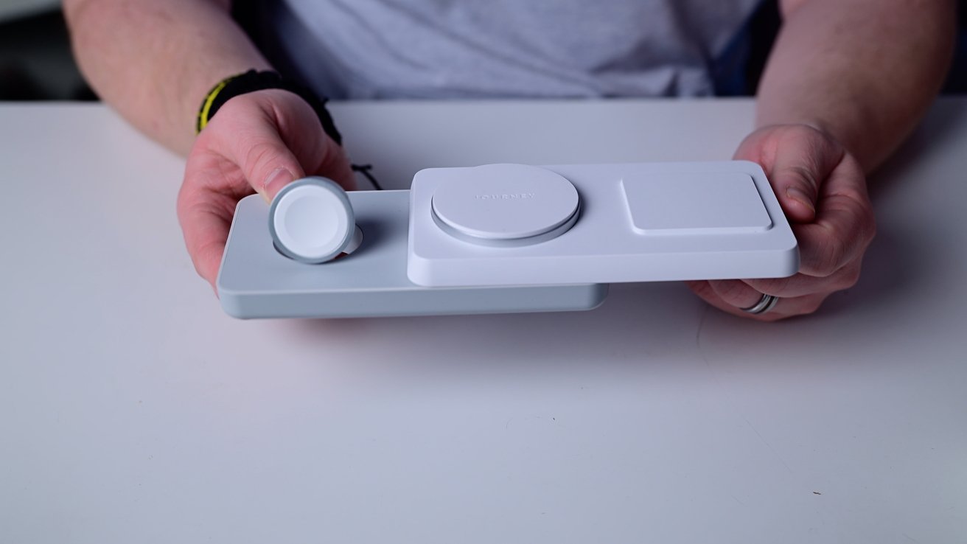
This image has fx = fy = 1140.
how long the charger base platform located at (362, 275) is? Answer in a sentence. I'd put the charger base platform located at (362, 275) at 14.5 cm.
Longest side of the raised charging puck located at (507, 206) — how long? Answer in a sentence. I'd say 5.6 cm.
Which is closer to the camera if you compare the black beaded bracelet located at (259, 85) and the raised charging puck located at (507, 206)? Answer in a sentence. It's the raised charging puck.
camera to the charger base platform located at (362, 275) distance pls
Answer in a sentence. It's about 42.8 cm away.
